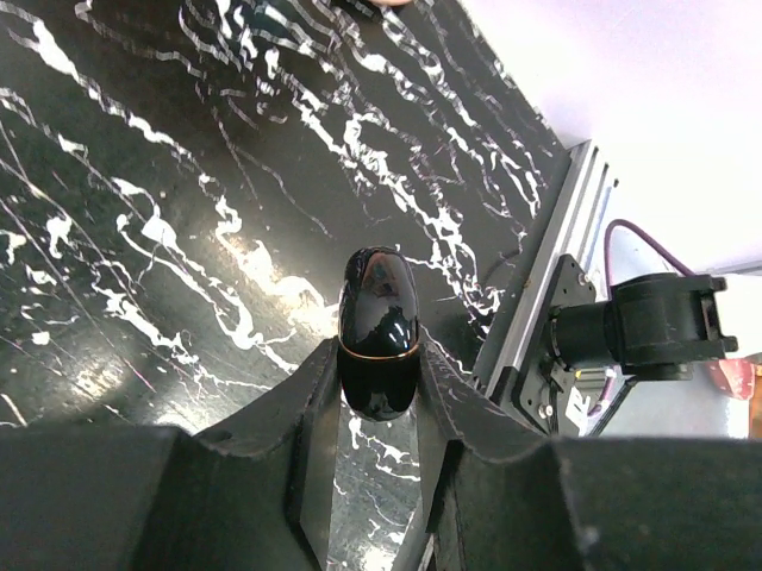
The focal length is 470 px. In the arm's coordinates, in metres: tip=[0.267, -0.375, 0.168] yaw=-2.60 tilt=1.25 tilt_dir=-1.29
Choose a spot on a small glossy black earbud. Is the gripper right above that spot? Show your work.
Small glossy black earbud: at (379, 365)
Spot straight below the gripper: (212, 383)
Gap right in the image ≈ -0.013 m (as if seen from straight overhead; perspective puts the point's pixel right of the landing spot)
Gap up in the image ≈ -0.008 m (as if seen from straight overhead; perspective puts the point's pixel above the landing spot)
Image right, in the arm's axes = (cos(yaw), sin(yaw)) = (cos(-2.60), sin(-2.60)) = (-0.857, -0.516)
Image up, in the arm's axes = (-sin(yaw), cos(yaw)) = (0.516, -0.857)
Move = gap right · image right + gap up · image up = -0.013 · (-0.857, -0.516) + (-0.008) · (0.516, -0.857) = (0.007, 0.014) m
New position = tip + move = (0.267, -0.375) + (0.007, 0.014) = (0.274, -0.361) m
Distance to move = √(0.007² + 0.014²) = 0.016 m
Lined up (within 0.02 m)? 0.016 < 0.02, so yes
